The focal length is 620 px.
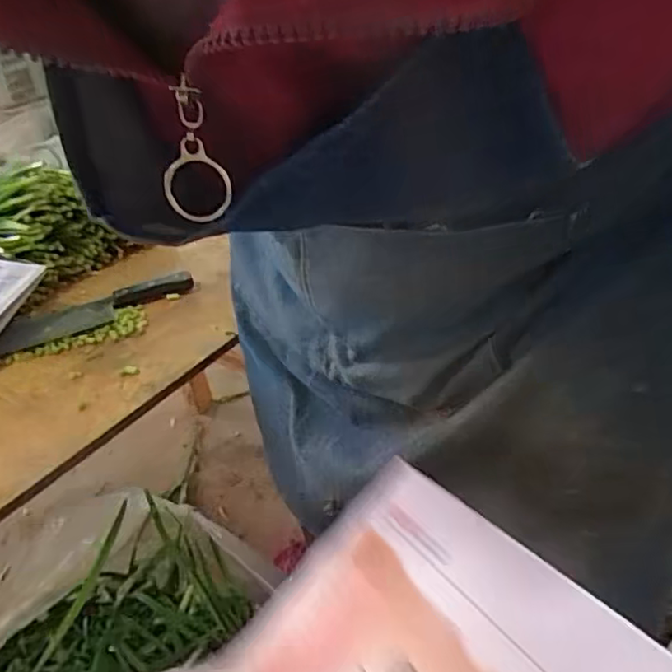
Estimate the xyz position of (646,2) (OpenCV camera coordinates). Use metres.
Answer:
(0.081, -0.087, 0.162)

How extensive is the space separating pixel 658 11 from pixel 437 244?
0.21 metres

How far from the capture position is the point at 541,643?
0.25 meters

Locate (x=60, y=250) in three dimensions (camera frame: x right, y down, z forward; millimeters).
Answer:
(-377, -117, 848)

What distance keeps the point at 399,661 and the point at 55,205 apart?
74.9cm

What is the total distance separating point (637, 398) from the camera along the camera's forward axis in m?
0.36

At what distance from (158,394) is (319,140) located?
19.53 inches

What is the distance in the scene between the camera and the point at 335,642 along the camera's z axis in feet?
1.10

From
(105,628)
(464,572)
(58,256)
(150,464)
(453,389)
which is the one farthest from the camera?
(150,464)

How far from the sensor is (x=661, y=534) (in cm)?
41.2

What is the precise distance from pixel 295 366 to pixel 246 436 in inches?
35.64

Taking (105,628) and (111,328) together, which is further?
(111,328)

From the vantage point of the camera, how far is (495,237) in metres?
0.36

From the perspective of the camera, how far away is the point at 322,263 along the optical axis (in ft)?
1.30

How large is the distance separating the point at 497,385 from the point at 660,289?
0.11 metres

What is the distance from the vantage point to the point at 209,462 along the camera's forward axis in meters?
1.25

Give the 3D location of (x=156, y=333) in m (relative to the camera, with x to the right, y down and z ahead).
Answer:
(-0.212, -0.003, 0.728)

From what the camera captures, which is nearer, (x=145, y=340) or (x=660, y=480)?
(x=660, y=480)

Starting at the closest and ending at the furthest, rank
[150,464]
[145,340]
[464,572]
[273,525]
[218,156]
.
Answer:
[218,156] < [464,572] < [145,340] < [273,525] < [150,464]

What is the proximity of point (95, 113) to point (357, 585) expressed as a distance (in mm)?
279

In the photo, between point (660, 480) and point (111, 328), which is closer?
point (660, 480)

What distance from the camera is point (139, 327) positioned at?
0.74 m

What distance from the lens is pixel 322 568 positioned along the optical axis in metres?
0.39
